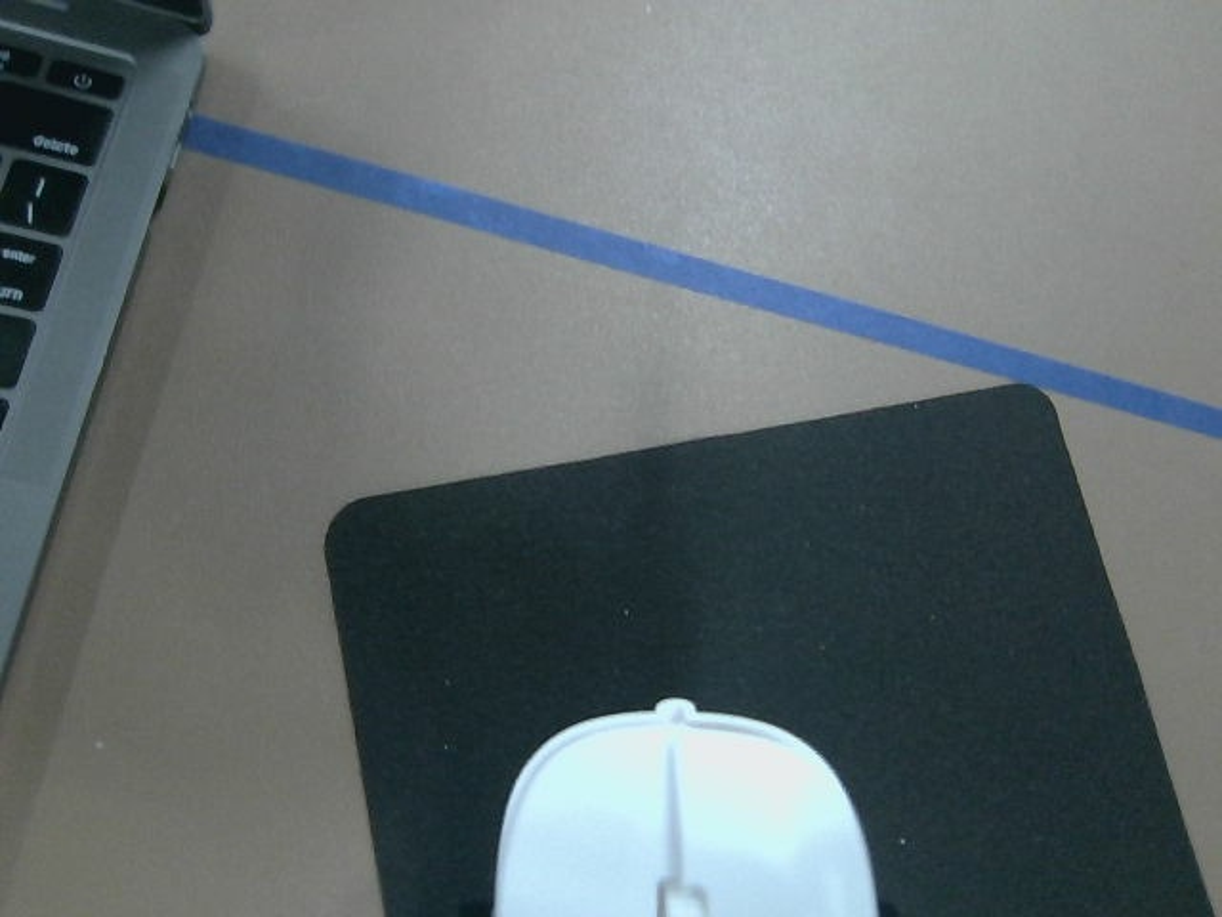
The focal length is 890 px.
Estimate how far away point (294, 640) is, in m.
0.20
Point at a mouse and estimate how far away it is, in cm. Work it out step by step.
Position in the image: (673, 810)
Edges: (506, 807), (852, 807)
Size in pixels = 852 - 506 = 346 px
Physical size ~ 6.5 cm
Distance = focal length * physical size / size in pixels = 890 * 6.5 / 346 = 16.7 cm
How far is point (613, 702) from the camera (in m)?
0.21
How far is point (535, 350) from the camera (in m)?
0.23
